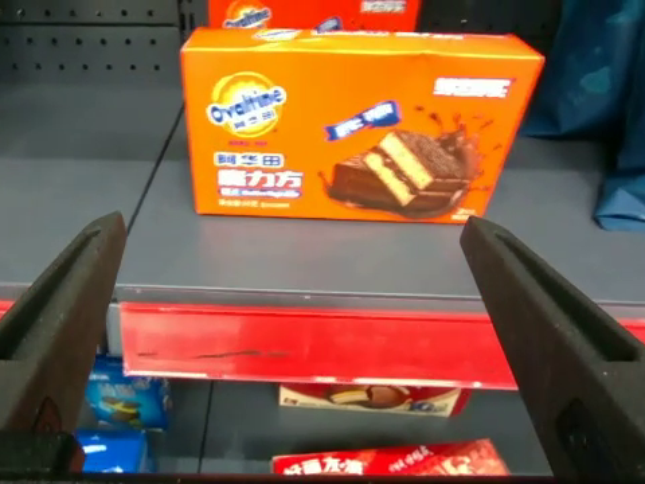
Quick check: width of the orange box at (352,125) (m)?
It's about 0.107 meters across.

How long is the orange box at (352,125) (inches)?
About 7.1 inches, I think.

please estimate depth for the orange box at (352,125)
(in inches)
9.6 inches.

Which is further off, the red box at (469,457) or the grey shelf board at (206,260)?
The red box, I'd say.

